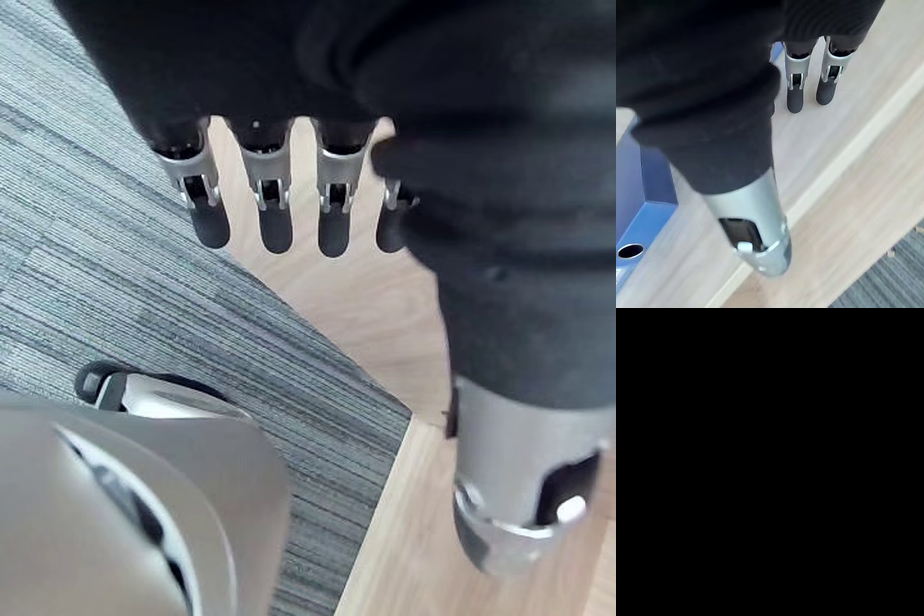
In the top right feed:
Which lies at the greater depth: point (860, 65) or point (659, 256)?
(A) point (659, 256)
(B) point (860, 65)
A
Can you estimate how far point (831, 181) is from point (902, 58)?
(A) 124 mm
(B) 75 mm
B
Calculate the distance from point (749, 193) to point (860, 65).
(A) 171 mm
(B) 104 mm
B
